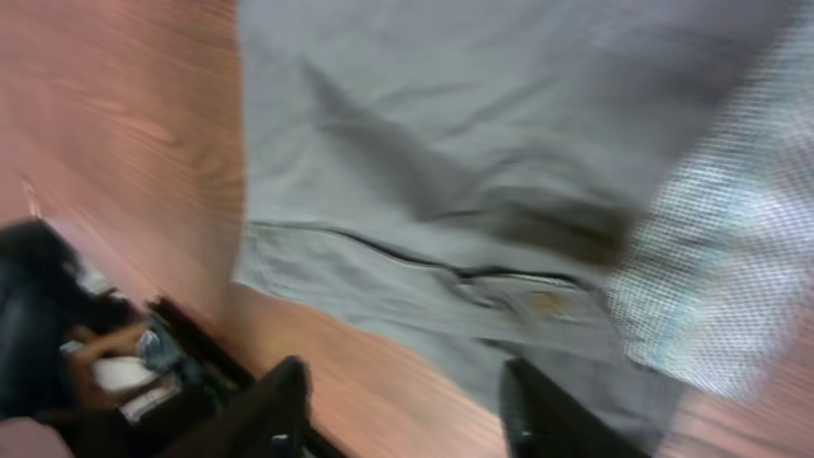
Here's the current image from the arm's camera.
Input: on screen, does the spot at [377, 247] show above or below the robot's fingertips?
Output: Above.
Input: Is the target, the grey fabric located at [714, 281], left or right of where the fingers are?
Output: right
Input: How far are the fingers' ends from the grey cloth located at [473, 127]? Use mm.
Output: 137
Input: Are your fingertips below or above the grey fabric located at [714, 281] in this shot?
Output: Below.
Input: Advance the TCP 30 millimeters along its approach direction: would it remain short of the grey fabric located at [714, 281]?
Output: Yep.
